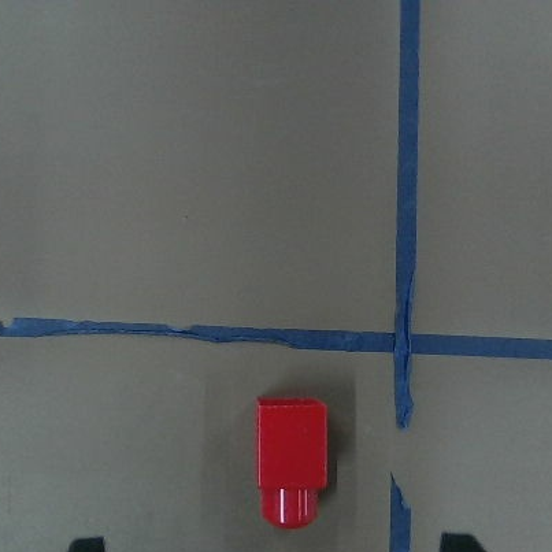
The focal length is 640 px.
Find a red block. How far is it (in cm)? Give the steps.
Pixel: (292, 425)
Endpoints: (291, 399), (291, 528)
Size in the image = 528 − 399 = 129 px
True size ≈ 5.8 cm
Depth = focal length × true size ÷ size in the image = 640 × 5.8 ÷ 129 = 28.8 cm
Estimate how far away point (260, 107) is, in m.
0.323
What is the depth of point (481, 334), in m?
0.319
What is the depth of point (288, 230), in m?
0.320
